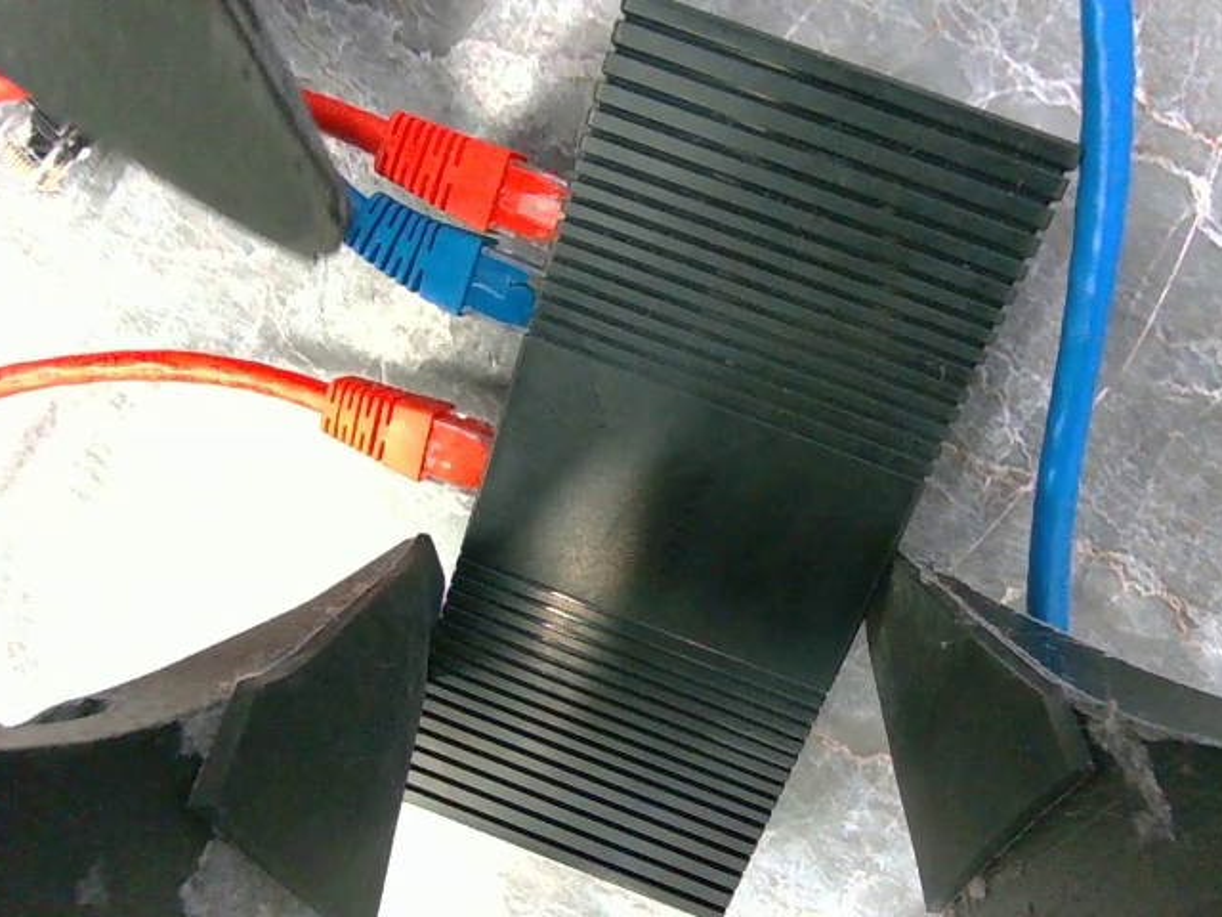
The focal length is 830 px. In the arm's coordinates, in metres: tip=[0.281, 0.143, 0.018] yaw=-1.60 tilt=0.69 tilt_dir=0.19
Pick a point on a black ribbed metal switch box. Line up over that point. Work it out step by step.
Black ribbed metal switch box: pixel (808, 214)
Where the gripper would land: (651, 554)
Error right in the picture ≈ 0.026 m
Error up in the picture ≈ 0.057 m
Picture right, in the arm's axes = (cos(yaw), sin(yaw)) = (cos(-1.60), sin(-1.60)) = (-0.029, -1.000)
Picture up, in the arm's axes = (-sin(yaw), cos(yaw)) = (1.000, -0.029)
Move = error right × picture right + error up × picture up = 0.026 × (-0.029, -1.000) + 0.057 × (1.000, -0.029) = (0.056, -0.028) m
Target = tip + move = (0.281, 0.143) + (0.056, -0.028) = (0.337, 0.115) m
Length of the move = √(0.056² + (-0.028)²) = 0.063 m
Lined up before the move (within 0.02 m)? 0.063 ≥ 0.02, so no
